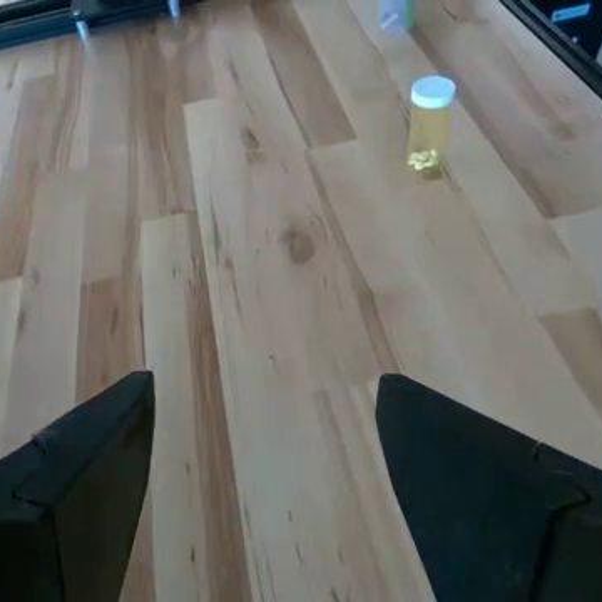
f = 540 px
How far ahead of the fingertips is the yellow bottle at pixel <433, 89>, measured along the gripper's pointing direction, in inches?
11.0 inches
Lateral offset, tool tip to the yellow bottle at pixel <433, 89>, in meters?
right 0.122 meters
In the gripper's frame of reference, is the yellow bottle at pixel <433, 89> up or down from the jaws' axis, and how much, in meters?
up 0.068 meters
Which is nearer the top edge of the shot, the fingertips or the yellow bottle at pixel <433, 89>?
the yellow bottle at pixel <433, 89>
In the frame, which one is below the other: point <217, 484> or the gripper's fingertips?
point <217, 484>
